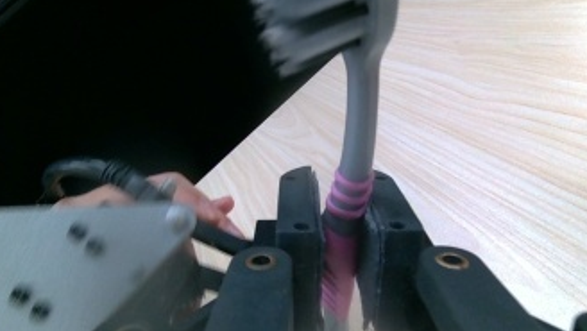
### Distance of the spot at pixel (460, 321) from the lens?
roughly 5.6 centimeters

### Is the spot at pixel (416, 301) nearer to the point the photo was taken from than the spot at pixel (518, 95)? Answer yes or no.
yes

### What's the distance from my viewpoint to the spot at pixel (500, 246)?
roughly 22.8 centimeters

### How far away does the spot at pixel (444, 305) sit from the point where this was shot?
roughly 6.1 centimeters

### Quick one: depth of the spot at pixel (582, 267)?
roughly 19.5 centimeters

